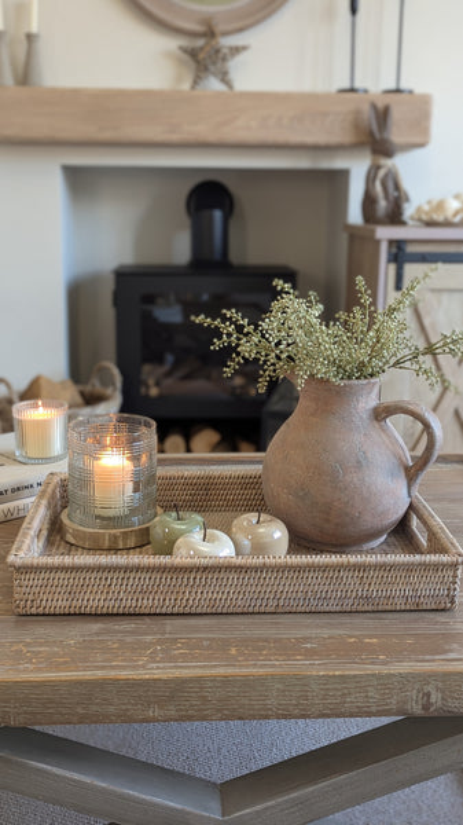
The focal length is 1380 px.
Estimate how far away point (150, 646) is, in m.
1.825
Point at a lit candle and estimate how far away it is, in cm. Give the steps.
Location: (113, 483)
Endpoints: (111, 514), (114, 450)
Size in the image = √((114 - 111)² + (514 - 450)²) = 64 px
Real size ≈ 9.4 cm
Depth = focal length · real size / size in the image = 1380 · 9.4 / 64 = 202.7 cm
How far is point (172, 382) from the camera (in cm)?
368.7
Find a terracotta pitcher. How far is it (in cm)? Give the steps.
Location: (344, 465)
Endpoints: (298, 542), (385, 402)
Size in the image = √((385 - 298)² + (542 - 402)²) = 165 px
Real size ≈ 23.5 cm
Depth = focal length · real size / size in the image = 1380 · 23.5 / 165 = 196.5 cm
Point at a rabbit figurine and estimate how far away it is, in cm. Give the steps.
Location: (382, 173)
Endpoints: (374, 103), (385, 223)
Size in the image = √((385 - 374)² + (223 - 103)²) = 121 px
Real size ≈ 29.8 cm
Depth = focal length · real size / size in the image = 1380 · 29.8 / 121 = 339.9 cm
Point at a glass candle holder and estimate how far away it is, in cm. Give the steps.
Location: (111, 470)
Endpoints: (109, 528), (116, 413)
Size in the image = √((116 - 109)² + (528 - 413)²) = 115 px
Real size ≈ 16.8 cm
Depth = focal length · real size / size in the image = 1380 · 16.8 / 115 = 201.6 cm
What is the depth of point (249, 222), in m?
3.958
